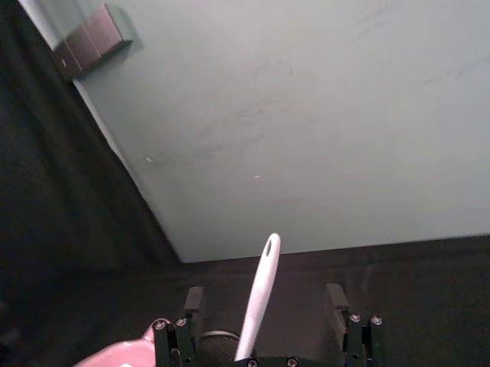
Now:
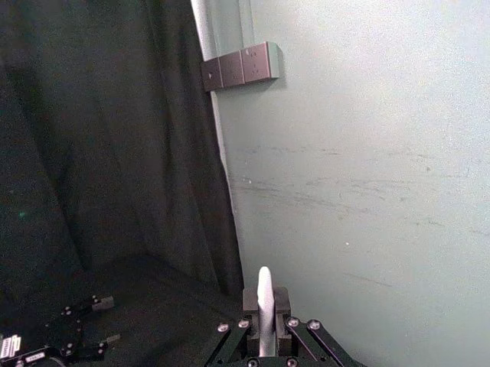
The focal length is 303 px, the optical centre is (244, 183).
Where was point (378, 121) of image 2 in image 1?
[235, 46]
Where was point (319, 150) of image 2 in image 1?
[197, 96]
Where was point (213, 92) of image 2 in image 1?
[75, 80]
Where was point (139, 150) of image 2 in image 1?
[10, 163]
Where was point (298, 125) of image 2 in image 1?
[170, 80]
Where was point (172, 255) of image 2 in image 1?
[96, 266]
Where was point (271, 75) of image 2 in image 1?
[123, 37]
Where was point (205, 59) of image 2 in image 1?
[51, 45]
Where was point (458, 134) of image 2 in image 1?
[301, 30]
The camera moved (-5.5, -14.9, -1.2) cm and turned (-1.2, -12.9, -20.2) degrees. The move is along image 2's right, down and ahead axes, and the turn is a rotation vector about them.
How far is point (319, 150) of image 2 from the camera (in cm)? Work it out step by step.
In image 1: (197, 96)
Lens distortion: small
Corrected for the turn = (197, 96) rotated by (1.2, 12.9, 20.2) degrees = (298, 90)
Parallax in y = 90 - 150 = -60 px
Pixels from centre = 90 - 183 = -93 px
Depth = (focal length * move down - pixels from centre * move ahead) / parallax = (303 * (-14.9) - (-93) * (-1.2)) / (-60) = (-4514.7 - 111.6) / (-60) = -4626.3 / (-60) = 77.1 cm
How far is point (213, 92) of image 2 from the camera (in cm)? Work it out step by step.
In image 1: (75, 80)
Lens distortion: small
Corrected for the turn = (75, 80) rotated by (1.2, 12.9, 20.2) degrees = (196, 44)
Parallax in y = 44 - 92 = -48 px
Pixels from centre = 44 - 183 = -139 px
Depth = (focal length * move down - pixels from centre * move ahead) / parallax = (303 * (-14.9) - (-139) * (-1.2)) / (-48) = (-4514.7 - 166.8) / (-48) = -4681.5 / (-48) = 97.5 cm
